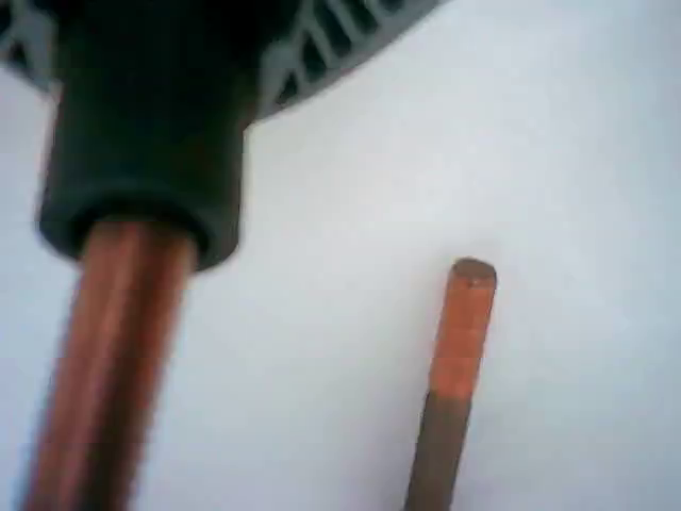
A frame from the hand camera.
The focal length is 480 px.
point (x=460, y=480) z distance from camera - 0.196 m
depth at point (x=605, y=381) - 0.216 m
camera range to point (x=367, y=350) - 0.219 m
